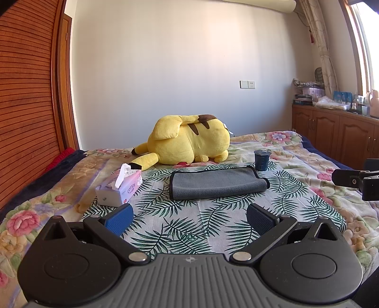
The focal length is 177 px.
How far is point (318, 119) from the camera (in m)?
1.345
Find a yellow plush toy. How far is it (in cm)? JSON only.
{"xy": [187, 140], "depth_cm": 78.3}
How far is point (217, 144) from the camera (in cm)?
79.4
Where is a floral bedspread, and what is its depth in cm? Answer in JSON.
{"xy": [306, 153], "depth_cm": 84.5}
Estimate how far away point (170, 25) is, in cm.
139.0
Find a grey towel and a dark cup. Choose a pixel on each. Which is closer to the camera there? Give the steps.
Grey towel: at (218, 183), depth ≈ 54.2 cm
Dark cup: at (261, 161), depth ≈ 62.0 cm
Compare the depths: 54.2 < 62.0
Closer to the camera: grey towel
